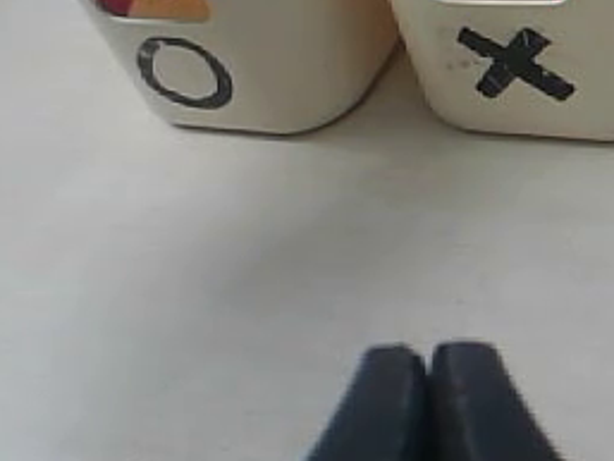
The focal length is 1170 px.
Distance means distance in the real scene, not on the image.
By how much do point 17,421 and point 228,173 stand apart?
0.18m

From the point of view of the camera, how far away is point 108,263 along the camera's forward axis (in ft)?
2.13

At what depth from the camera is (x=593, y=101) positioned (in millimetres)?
571

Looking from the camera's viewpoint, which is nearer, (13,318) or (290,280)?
(290,280)

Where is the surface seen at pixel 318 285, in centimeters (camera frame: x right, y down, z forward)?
(0.6, 2.7, 58.3)

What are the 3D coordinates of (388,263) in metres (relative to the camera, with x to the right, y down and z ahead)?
(0.040, 0.016, 0.577)

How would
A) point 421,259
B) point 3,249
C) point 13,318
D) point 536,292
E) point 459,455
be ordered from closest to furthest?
point 459,455
point 536,292
point 421,259
point 13,318
point 3,249

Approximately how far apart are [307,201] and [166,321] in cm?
9.8

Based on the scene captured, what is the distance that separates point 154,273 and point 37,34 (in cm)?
33.4

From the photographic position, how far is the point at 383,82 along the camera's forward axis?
2.301ft

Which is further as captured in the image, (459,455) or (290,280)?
(290,280)

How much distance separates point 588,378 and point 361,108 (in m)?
0.26

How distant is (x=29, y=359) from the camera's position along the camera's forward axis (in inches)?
23.94

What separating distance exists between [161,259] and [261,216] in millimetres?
56

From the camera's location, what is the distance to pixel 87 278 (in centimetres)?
64.3

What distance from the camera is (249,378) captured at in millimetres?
548

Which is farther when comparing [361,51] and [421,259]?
[361,51]

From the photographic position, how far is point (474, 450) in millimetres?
95

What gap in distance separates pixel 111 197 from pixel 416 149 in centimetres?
18.2

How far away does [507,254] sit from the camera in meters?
0.56

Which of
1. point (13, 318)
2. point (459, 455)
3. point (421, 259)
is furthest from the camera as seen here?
point (13, 318)

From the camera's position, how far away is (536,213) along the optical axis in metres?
0.57

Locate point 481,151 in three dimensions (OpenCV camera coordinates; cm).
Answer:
(9.3, -4.2, 62.2)
